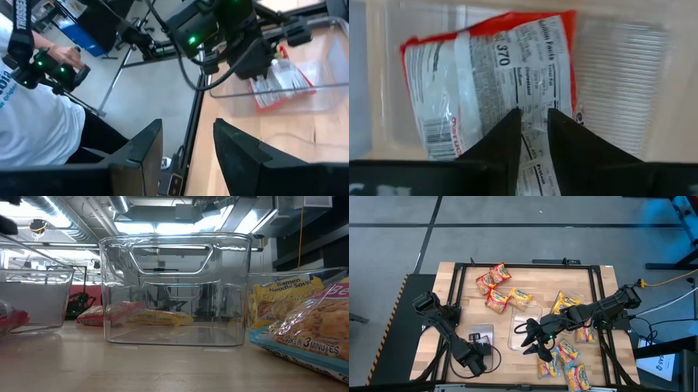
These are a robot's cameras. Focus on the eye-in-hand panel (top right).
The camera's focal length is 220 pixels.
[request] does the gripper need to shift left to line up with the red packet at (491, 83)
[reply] Yes
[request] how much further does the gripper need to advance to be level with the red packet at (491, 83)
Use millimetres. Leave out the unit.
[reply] 9
